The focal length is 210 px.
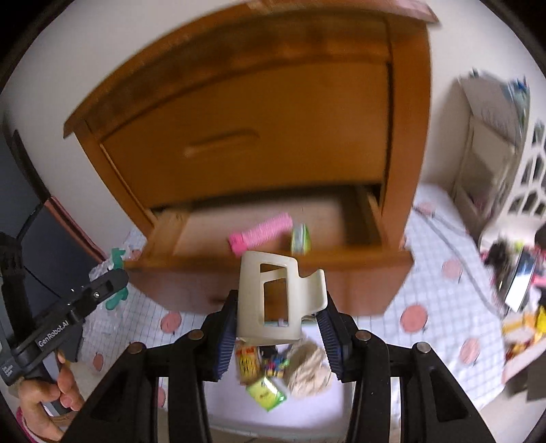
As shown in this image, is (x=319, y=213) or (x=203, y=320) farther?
(x=203, y=320)

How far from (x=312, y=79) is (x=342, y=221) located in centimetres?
22.3

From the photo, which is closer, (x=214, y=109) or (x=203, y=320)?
(x=214, y=109)

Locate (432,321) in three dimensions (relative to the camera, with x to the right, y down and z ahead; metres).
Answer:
(0.329, 0.174, 0.327)

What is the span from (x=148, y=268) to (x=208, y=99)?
202mm

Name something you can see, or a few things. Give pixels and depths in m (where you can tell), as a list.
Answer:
- green tissue pack (266,394): 0.289 m
- white tray (307,412): 0.280 m
- pink roller (261,233): 0.327 m
- lace cloth (307,371)
- small green pack (301,239): 0.260 m
- small toy (275,363): 0.328 m

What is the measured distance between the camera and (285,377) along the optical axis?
1.016ft

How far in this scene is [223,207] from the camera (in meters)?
0.41

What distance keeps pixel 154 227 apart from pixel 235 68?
29.3 cm

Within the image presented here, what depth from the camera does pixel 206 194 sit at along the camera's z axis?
0.28m

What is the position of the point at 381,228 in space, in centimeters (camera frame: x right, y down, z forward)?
(12.2, -1.3, 22.2)

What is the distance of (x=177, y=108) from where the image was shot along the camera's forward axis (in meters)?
0.18

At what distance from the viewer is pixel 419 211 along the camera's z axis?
0.51 m

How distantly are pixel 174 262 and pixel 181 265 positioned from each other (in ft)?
0.04

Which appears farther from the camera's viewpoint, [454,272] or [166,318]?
[166,318]

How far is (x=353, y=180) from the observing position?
23.5 centimetres

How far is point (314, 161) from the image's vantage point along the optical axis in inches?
8.74

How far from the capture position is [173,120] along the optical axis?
190 mm
